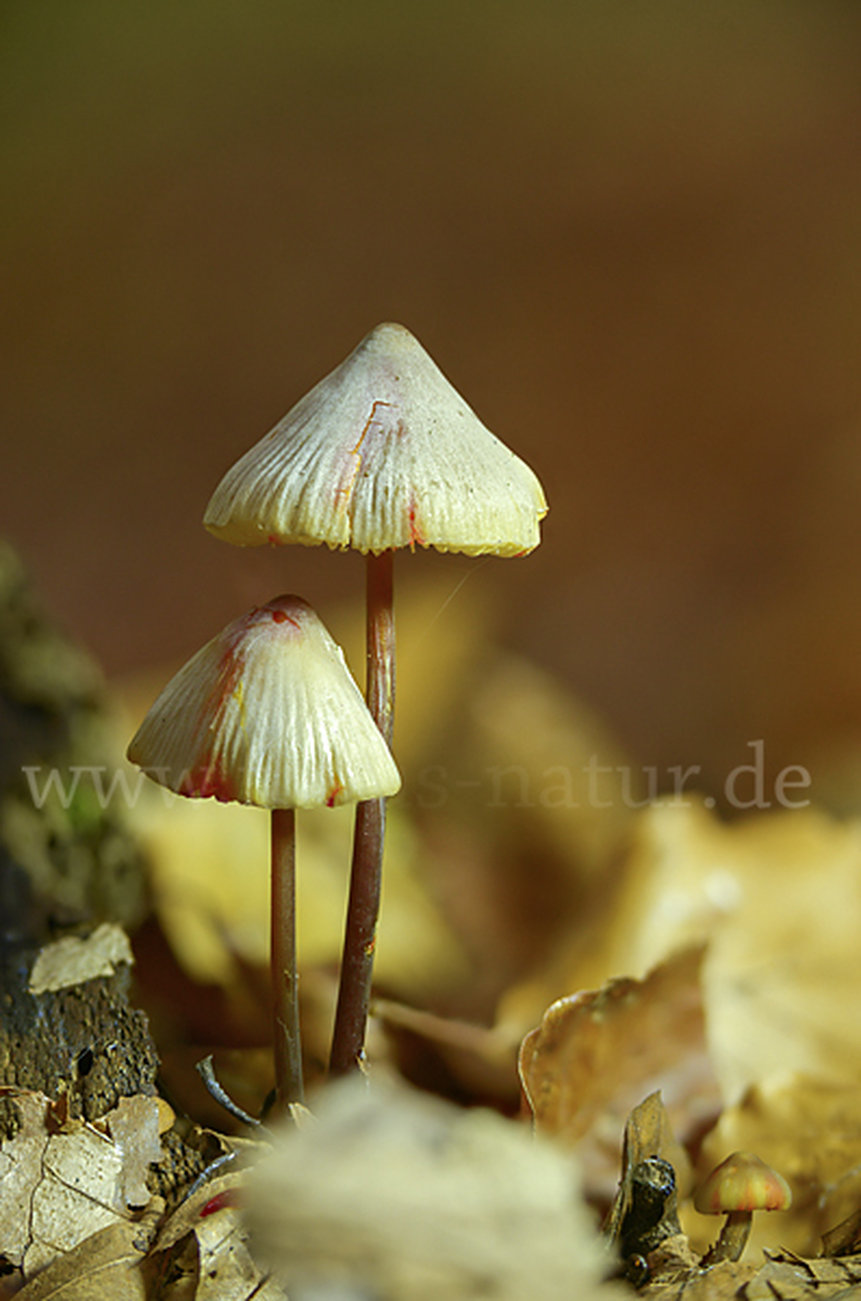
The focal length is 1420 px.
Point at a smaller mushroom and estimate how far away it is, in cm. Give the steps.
Position in the image: (267, 757)
Opposite edges: (259, 610), (298, 1100)
Size in the image = √((298 − 259)² + (1100 − 610)²) = 492 px
True size ≈ 3.8 cm
Distance = focal length × true size ÷ size in the image = 1420 × 3.8 ÷ 492 = 11.0 cm
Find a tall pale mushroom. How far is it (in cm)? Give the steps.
Position in the image: (380, 501)
Opposite edges: (348, 1067), (393, 326)
Size in the image = √((393 − 348)² + (1067 − 326)²) = 742 px
True size ≈ 5.9 cm
Distance = focal length × true size ÷ size in the image = 1420 × 5.9 ÷ 742 = 11.3 cm
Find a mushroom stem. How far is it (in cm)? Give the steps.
Position in the image: (365, 833)
Opposite edges: (348, 1072), (387, 551)
Size in the image = √((387 − 348)² + (1072 − 551)²) = 522 px
True size ≈ 4.6 cm
Distance = focal length × true size ÷ size in the image = 1420 × 4.6 ÷ 522 = 12.5 cm
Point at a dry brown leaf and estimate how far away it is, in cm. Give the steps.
Position in the image: (621, 1063)
Opposite edges: (554, 1135), (701, 950)
Size in the image = √((701 − 554)² + (1135 − 950)²) = 236 px
True size ≈ 2.2 cm
Distance = focal length × true size ÷ size in the image = 1420 × 2.2 ÷ 236 = 13.2 cm
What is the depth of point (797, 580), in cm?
16.4
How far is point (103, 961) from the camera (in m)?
0.141
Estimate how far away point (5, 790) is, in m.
0.153
